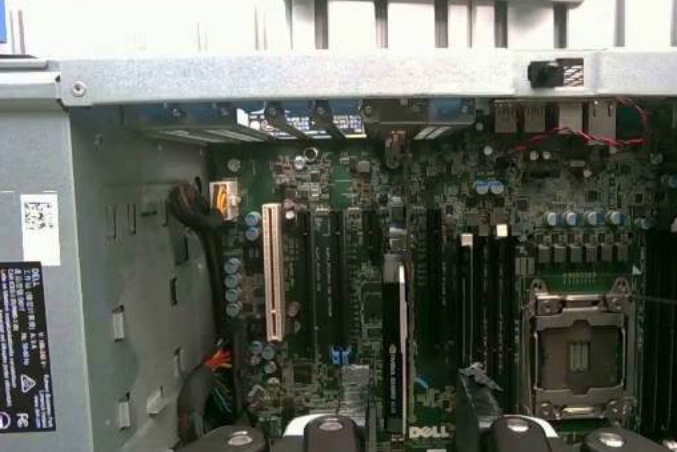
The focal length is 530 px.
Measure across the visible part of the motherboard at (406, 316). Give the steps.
Real size ≈ 27.2 cm
Edges: (231, 324), (647, 306)
Size in pixels = sqrt((647 - 231)^2 + (324 - 306)^2) = 416 px
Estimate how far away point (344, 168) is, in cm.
33.4
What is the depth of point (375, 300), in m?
0.341
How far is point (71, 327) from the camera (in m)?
0.192
